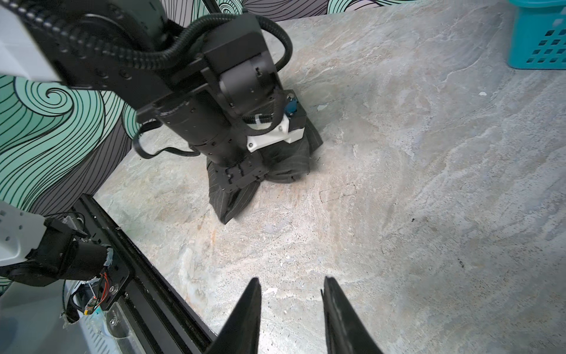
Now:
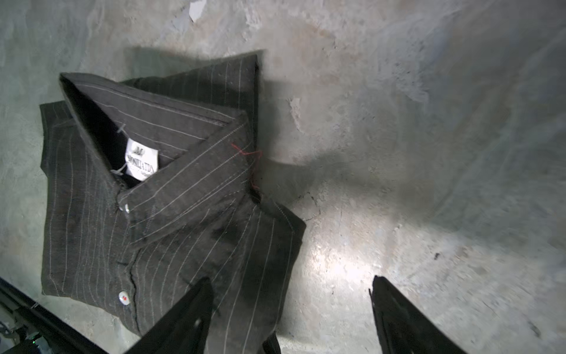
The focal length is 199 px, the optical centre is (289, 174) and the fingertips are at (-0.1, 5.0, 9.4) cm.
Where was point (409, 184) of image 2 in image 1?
[402, 185]
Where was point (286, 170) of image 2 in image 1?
[343, 171]
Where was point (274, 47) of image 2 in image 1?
[351, 126]
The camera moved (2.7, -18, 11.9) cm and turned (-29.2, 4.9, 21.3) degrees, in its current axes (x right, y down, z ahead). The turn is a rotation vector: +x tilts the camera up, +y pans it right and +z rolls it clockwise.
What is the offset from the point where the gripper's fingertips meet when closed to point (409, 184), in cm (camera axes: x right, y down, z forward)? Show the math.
Match in image 1: (402, 185)
Lens distortion: small
Without the rotation = (402, 185) rotated by (29.2, -4.9, -21.3) degrees = (373, 34)
Shift in y = 34 - 184 = -150 px
Pixels from centre = 34 - 174 = -140 px
Depth = (focal length * move down - pixels from centre * move ahead) / shift = (199 * (-18) - (-140) * 11.9) / (-150) = (-3582 - (-1666)) / (-150) = -1916 / (-150) = 12.8 cm
Right of the camera = (x - centre x) * depth / focal length = (409 - 289) * 12.8 / 199 = 7.7 cm
Down from the camera = (y - centre y) * depth / focal length = (184 - 174) * 12.8 / 199 = 0.6 cm
Offset = (right, down, depth) - fingertips = (7.7, 0.6, 12.8) - (-0.1, 5.0, 9.4) = (7.8, -4.4, 3.4) cm
Between the fingers? no
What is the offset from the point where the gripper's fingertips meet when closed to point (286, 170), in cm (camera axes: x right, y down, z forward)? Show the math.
Match in image 1: (343, 171)
Lens distortion: small
Without the rotation = (343, 171) rotated by (29.2, -4.9, -21.3) degrees = (307, 42)
Shift in y = 42 - 170 = -128 px
Pixels from centre = 42 - 174 = -132 px
Depth = (focal length * move down - pixels from centre * move ahead) / shift = (199 * (-18) - (-132) * 11.9) / (-128) = (-3582 - (-1570.8)) / (-128) = -2011.2 / (-128) = 15.7 cm
Right of the camera = (x - centre x) * depth / focal length = (286 - 289) * 15.7 / 199 = -0.2 cm
Down from the camera = (y - centre y) * depth / focal length = (170 - 174) * 15.7 / 199 = -0.3 cm
Offset = (right, down, depth) - fingertips = (-0.2, -0.3, 15.7) - (-0.1, 5.0, 9.4) = (-0.1, -5.3, 6.3) cm
Between the fingers? no
